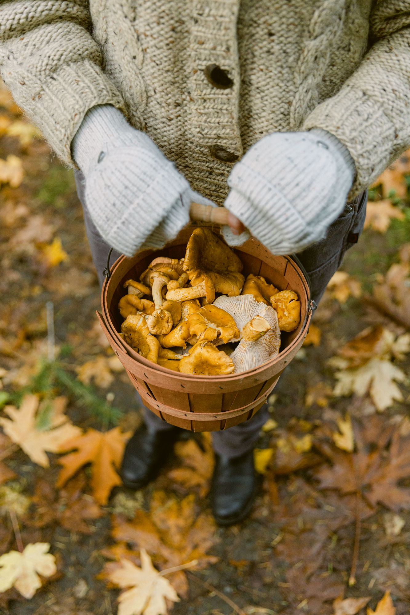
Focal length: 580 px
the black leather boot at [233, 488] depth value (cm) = 107.5
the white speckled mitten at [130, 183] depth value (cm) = 60.2
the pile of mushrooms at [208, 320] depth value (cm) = 73.2
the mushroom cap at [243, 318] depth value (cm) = 76.2
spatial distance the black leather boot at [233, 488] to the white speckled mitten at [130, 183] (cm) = 67.3
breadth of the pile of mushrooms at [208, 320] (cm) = 22.8
